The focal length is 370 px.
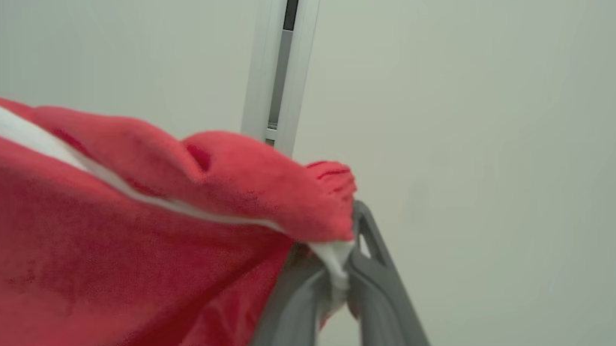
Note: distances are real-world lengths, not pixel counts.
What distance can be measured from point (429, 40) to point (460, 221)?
268 mm

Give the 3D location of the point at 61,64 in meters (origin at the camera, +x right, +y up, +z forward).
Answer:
(-0.415, 0.184, 0.636)

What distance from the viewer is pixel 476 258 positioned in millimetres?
537

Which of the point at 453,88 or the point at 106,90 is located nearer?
the point at 453,88

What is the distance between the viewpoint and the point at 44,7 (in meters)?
0.632

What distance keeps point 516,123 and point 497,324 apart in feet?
0.987

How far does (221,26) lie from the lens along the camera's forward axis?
1.900 feet

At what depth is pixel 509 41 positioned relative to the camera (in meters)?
0.503

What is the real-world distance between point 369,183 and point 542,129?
10.06 inches

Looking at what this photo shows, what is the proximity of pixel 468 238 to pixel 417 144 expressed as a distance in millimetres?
160

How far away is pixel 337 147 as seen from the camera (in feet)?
1.851

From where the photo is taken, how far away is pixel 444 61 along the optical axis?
52.3cm

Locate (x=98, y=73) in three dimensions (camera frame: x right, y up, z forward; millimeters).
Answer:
(-346, 164, 625)

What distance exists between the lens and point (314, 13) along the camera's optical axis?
0.553 meters

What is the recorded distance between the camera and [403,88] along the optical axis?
53.9 centimetres

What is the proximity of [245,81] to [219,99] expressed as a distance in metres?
0.050

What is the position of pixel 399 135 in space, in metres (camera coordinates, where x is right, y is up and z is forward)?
(0.137, 0.056, 0.545)

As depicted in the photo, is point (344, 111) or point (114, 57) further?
point (114, 57)

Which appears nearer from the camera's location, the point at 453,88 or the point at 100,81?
the point at 453,88

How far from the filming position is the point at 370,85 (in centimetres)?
54.8

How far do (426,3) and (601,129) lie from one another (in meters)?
0.301
